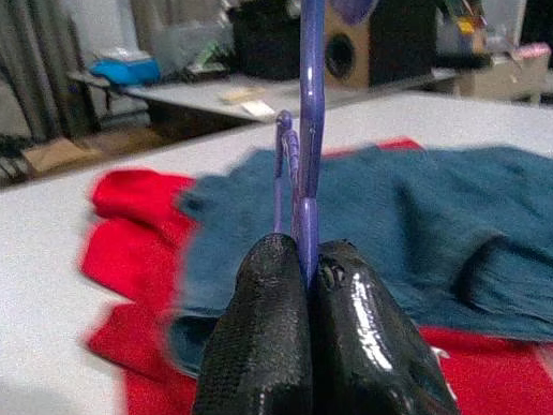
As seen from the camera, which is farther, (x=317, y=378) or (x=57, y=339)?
(x=57, y=339)

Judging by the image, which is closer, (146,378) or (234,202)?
(146,378)

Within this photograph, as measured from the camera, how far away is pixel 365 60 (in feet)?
3.41

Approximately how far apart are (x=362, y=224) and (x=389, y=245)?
3.0cm

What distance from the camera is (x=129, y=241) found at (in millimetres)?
417

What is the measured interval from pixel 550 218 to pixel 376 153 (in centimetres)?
21.6

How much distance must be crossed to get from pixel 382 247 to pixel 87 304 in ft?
0.76

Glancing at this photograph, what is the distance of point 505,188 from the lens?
0.33 meters

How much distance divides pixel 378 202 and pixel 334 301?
27.6cm

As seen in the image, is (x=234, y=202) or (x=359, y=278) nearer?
(x=359, y=278)

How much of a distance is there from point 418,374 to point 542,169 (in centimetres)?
33.1

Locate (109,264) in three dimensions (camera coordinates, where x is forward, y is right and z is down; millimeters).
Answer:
(387, -147, 51)

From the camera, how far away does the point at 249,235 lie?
0.32 m

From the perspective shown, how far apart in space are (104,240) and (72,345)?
0.446 ft

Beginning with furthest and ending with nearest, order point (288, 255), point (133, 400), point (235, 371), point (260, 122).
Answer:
point (260, 122)
point (133, 400)
point (288, 255)
point (235, 371)

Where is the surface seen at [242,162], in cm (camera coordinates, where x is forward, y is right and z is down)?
(49.0, -3.7, -4.9)

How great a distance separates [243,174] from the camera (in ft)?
1.47

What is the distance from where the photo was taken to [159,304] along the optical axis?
0.29m

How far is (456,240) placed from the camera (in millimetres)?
243

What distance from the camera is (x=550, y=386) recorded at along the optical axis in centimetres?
18.9

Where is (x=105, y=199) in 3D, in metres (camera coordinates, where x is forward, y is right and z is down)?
(0.468, -0.182, -0.008)

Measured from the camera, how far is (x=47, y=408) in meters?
0.25

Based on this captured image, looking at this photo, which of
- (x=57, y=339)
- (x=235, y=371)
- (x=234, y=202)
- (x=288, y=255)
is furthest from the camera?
(x=234, y=202)
